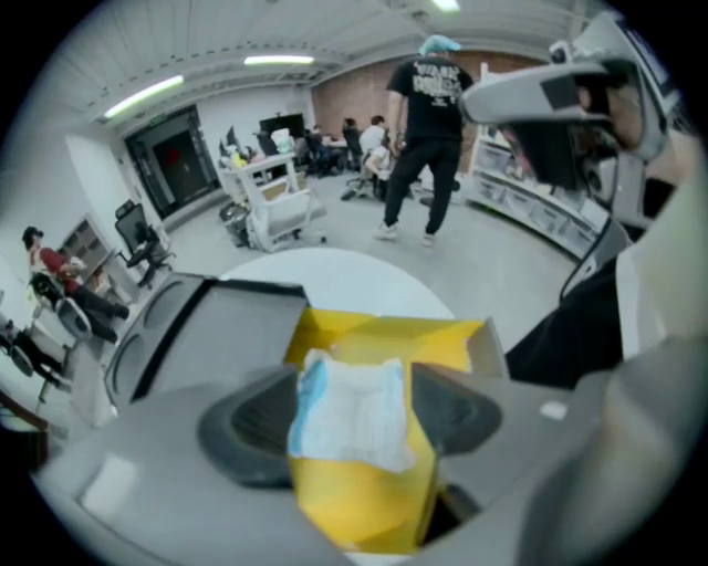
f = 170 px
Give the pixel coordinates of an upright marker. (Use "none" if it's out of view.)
none

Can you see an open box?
Yes.

